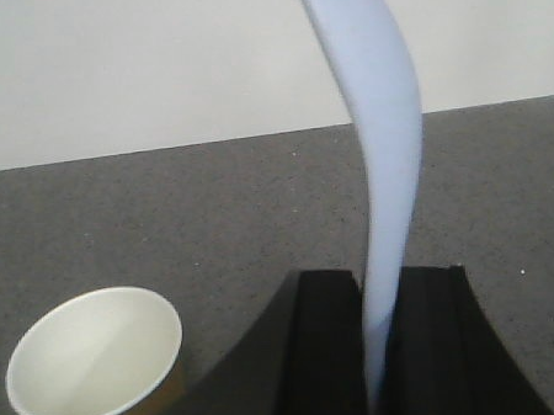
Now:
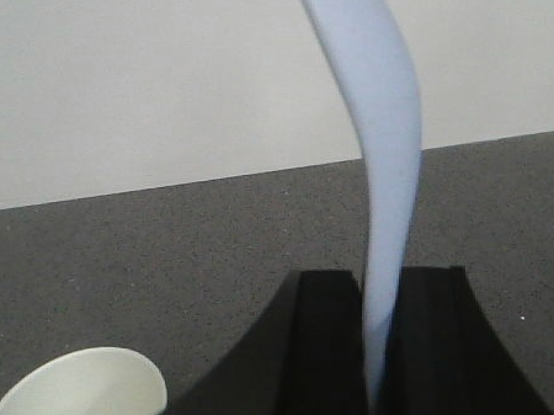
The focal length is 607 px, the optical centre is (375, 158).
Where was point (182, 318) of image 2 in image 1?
[194, 270]
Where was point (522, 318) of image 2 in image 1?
[522, 272]
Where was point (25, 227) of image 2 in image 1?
[39, 184]
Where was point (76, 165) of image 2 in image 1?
[88, 125]
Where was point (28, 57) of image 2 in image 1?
[39, 16]
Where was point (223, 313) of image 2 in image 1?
[233, 266]
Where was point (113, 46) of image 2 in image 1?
[122, 6]
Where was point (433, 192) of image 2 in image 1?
[438, 153]
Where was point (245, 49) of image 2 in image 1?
[252, 10]
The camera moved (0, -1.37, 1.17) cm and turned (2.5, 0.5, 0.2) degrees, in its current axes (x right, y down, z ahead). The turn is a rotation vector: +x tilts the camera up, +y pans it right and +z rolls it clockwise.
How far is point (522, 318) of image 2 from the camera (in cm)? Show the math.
In image 1: (522, 272)
Lens distortion: small
Without the rotation = (522, 272) rotated by (-2.5, -0.5, -0.2) degrees = (518, 299)
Shift in y = 299 - 318 = -19 px
Pixels from centre = 299 - 158 = 141 px
Depth = (focal length × move down - pixels from centre × move ahead) / shift = (607 × (-1.37) - 141 × 1.17) / (-19) = (-831.59 - 164.97) / (-19) = -996.56 / (-19) = 52.5 cm
